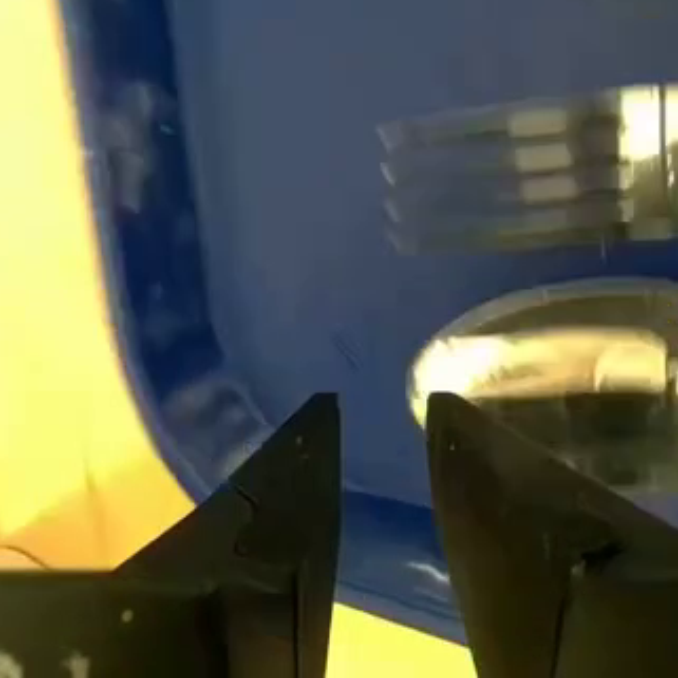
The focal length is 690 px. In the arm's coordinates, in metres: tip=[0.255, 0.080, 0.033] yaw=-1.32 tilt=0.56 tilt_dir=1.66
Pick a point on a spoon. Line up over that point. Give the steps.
Spoon: at (607, 374)
Where the gripper would land: (455, 378)
Error right in the picture: about 0.026 m
Error up in the picture: about 0.004 m
Picture right, in the arm's axes = (cos(yaw), sin(yaw)) = (cos(-1.32), sin(-1.32)) = (0.248, -0.969)
Picture up, in the arm's axes = (-sin(yaw), cos(yaw)) = (0.969, 0.248)
Move = error right * picture right + error up * picture up = 0.026 * (0.248, -0.969) + 0.004 * (0.969, 0.248) = (0.010, -0.024) m
Goal = tip + move = (0.255, 0.080) + (0.010, -0.024) = (0.265, 0.056) m
Length of the move = sqrt(0.010^2 + (-0.024)^2) = 0.026 m
Lined up before moving (within 0.02 m)? 0.026 >= 0.02, so no
